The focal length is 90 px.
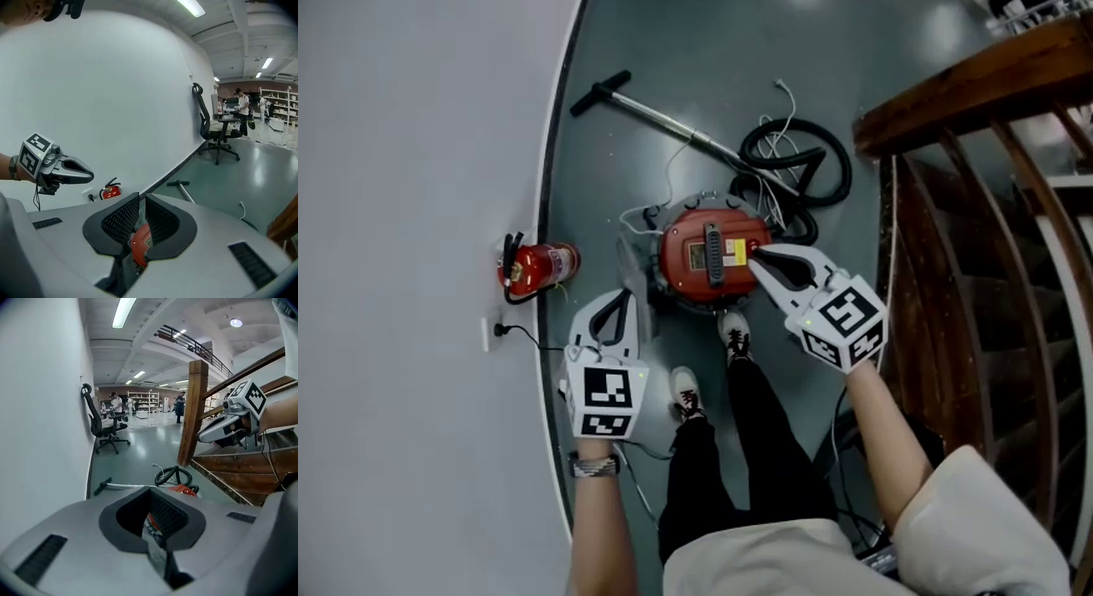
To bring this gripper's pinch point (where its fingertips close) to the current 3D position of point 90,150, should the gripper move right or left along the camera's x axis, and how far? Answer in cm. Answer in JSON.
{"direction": "left", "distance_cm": 37.9}

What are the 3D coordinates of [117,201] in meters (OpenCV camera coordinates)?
(-0.033, 0.057, 0.083)

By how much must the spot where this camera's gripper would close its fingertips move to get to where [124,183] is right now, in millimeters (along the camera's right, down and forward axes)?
(-202, 257, 629)

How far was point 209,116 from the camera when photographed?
1099 millimetres

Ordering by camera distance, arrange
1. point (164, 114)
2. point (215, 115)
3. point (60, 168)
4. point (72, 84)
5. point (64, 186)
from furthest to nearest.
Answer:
1. point (215, 115)
2. point (164, 114)
3. point (64, 186)
4. point (72, 84)
5. point (60, 168)

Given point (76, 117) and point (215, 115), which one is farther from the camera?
point (215, 115)

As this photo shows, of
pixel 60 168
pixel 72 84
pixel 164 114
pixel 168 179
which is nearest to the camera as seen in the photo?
pixel 60 168

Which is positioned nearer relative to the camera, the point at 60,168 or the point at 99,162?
the point at 60,168

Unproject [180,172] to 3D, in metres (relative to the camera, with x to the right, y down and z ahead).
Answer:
(0.441, 0.322, 1.193)

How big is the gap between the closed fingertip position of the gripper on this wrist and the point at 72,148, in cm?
58.5

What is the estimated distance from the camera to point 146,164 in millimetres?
848

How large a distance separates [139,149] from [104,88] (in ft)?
1.835

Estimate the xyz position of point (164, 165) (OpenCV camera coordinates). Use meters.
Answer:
(0.174, 0.193, 1.012)

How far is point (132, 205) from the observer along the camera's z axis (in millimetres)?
91

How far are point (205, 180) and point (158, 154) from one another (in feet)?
2.199

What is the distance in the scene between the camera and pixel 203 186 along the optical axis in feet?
2.876

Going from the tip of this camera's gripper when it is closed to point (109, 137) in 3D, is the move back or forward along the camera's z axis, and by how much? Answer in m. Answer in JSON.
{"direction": "forward", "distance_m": 0.485}

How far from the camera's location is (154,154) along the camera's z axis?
0.881 metres

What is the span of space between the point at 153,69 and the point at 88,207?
1.046 metres

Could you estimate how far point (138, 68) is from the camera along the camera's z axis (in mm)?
604

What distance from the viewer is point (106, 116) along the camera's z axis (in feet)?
1.799

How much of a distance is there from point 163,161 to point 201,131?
2.700 feet

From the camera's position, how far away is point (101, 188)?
60.6 centimetres

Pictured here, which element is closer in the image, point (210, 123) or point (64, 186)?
point (64, 186)

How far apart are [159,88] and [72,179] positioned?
0.960m

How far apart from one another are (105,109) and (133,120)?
0.746ft

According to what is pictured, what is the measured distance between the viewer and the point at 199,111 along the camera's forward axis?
1.359 metres
